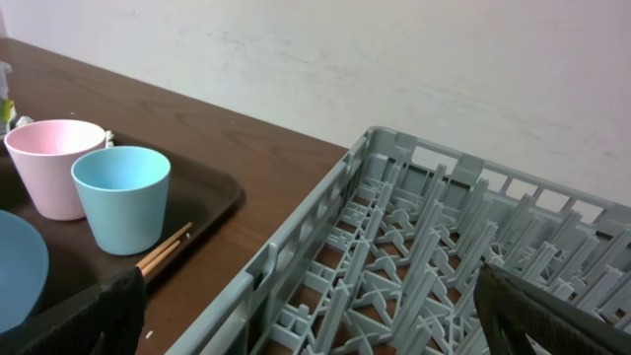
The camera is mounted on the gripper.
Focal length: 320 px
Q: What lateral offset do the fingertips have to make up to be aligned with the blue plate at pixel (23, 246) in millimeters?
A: 222 to the left
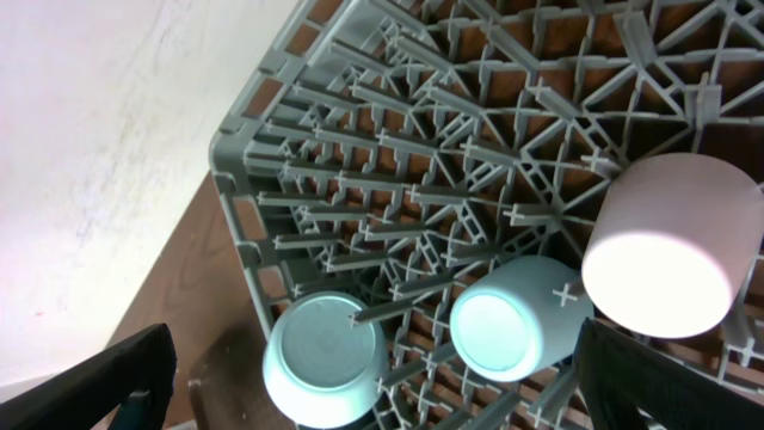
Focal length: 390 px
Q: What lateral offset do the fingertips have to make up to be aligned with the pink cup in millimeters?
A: 126 to the right
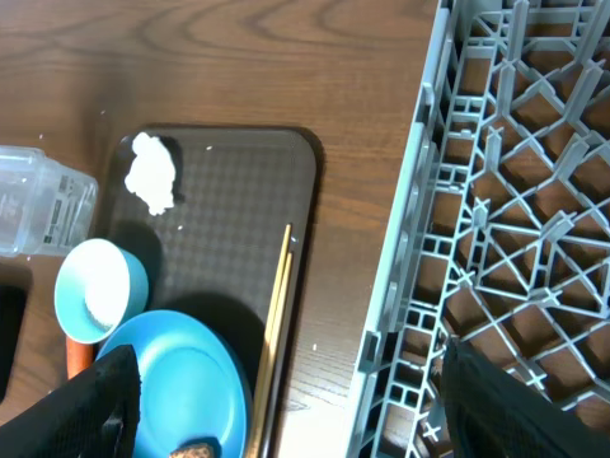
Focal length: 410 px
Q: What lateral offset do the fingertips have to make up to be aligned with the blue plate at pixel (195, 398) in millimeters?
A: 110 to the left
